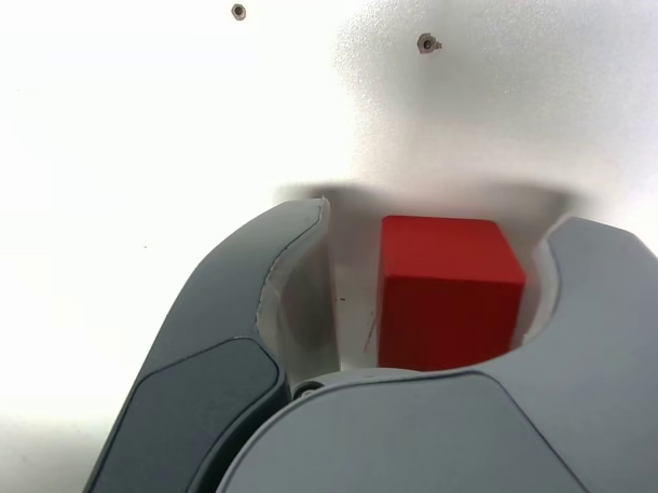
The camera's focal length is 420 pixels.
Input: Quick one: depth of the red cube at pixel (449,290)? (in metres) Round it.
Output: about 0.12m
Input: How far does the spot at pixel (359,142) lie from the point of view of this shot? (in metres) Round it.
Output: about 0.14m
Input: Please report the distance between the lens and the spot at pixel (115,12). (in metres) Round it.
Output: about 0.13m
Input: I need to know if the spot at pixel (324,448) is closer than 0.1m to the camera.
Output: yes
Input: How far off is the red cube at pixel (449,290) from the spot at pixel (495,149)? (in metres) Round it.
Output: about 0.05m
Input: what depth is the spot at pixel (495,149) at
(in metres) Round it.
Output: about 0.14m
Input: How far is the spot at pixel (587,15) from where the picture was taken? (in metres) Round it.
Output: about 0.12m
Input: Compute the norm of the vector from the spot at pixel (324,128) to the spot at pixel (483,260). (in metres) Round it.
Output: about 0.07m
